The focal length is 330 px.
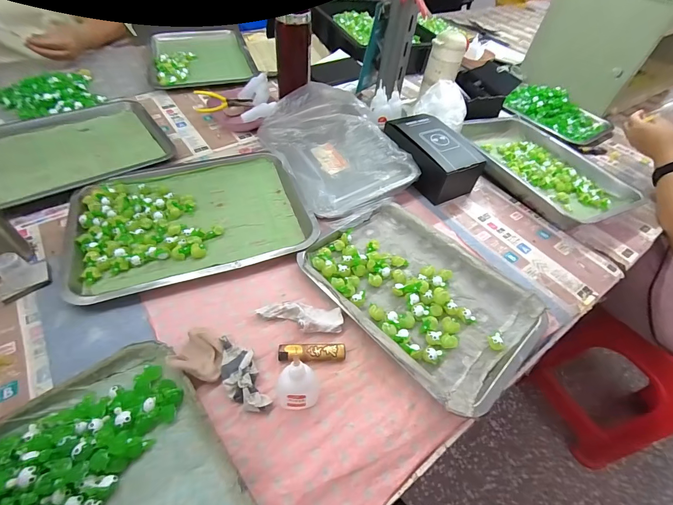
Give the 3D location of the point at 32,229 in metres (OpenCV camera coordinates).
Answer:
(-0.473, -0.036, 0.510)

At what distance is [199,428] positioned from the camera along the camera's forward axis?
33.4 cm

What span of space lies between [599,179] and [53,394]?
0.99m

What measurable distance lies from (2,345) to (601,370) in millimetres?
1565

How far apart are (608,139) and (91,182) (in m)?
1.19

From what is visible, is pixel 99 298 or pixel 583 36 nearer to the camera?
pixel 99 298

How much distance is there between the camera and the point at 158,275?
0.46m

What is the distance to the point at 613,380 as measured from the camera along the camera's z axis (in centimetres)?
113.7

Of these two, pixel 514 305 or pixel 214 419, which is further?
pixel 514 305

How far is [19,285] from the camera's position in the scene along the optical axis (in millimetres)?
428

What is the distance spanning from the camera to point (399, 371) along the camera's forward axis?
396 millimetres

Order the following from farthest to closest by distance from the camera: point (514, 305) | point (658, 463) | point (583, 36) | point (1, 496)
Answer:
point (658, 463) → point (583, 36) → point (514, 305) → point (1, 496)

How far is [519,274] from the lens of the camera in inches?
19.86

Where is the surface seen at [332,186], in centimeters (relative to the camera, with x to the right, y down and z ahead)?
(-0.7, -12.2, 60.7)

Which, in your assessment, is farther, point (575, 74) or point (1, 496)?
point (575, 74)

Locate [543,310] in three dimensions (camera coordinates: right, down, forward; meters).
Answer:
(0.277, 0.078, 0.441)

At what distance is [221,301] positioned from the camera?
1.441 feet

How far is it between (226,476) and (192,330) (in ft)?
0.54

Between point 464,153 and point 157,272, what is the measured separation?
53.8cm

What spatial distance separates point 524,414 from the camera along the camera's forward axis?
1055 mm

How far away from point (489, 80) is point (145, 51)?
91.5 cm

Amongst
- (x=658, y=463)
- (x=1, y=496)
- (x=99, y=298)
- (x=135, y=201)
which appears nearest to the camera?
(x=1, y=496)

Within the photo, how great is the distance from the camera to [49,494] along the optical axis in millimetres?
291
